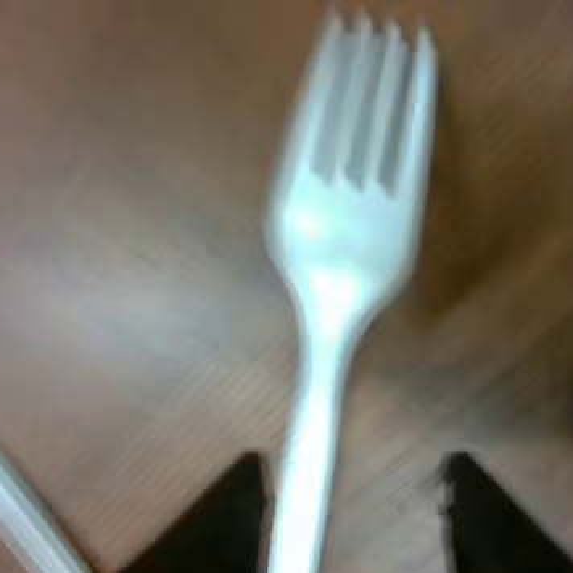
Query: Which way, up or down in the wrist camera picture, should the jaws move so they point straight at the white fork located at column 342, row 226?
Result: up
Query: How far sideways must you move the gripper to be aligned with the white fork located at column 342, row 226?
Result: left: 0.1 in
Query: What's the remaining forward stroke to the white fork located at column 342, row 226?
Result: about 0.9 in
